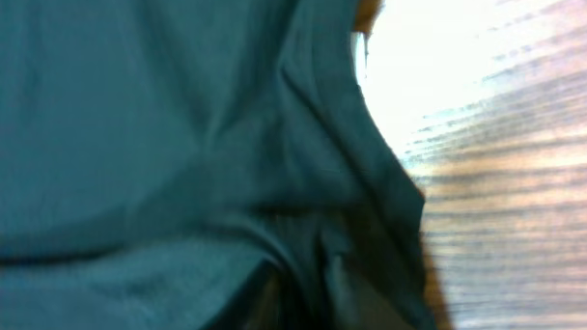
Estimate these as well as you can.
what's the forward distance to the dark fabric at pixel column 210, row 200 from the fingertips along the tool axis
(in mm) 92 mm
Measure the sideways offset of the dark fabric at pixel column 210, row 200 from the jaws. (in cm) left by 5.9 cm
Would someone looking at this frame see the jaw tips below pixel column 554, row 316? no
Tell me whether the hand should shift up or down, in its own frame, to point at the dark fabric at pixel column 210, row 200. down
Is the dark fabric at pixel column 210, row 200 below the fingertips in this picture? no
